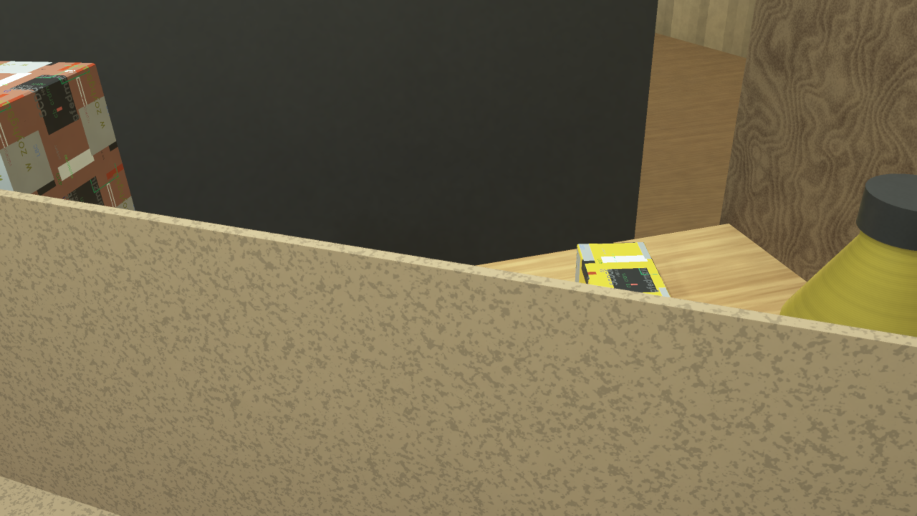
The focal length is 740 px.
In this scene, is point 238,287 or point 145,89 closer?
point 238,287

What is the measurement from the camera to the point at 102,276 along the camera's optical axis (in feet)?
0.895

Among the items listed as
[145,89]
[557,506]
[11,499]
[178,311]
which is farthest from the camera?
[145,89]

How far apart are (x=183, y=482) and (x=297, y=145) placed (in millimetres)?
396

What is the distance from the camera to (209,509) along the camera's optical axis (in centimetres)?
32.3

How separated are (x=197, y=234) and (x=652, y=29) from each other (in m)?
0.570

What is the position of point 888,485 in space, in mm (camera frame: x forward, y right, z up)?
(198, 115, -61)

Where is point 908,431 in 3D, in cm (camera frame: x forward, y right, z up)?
(18.9, 11.4, -4.4)

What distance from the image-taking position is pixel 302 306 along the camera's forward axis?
0.244 meters

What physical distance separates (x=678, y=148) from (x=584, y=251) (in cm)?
264.8

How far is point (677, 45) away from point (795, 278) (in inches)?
166.05

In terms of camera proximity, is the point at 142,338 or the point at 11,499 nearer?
the point at 142,338

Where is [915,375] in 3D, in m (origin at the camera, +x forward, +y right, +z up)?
(0.181, 0.112, -0.029)

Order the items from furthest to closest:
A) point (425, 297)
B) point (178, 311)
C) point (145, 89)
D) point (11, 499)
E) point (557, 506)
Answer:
point (145, 89), point (11, 499), point (178, 311), point (557, 506), point (425, 297)

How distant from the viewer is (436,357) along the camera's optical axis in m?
0.233

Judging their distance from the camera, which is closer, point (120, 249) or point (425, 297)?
point (425, 297)

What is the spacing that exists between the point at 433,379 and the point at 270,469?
0.318 ft

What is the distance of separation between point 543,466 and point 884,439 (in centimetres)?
9.8

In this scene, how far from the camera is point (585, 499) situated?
24.0cm

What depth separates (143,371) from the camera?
0.957 feet

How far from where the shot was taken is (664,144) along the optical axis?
9.924 feet

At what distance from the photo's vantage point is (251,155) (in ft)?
2.151

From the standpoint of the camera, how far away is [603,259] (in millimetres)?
484
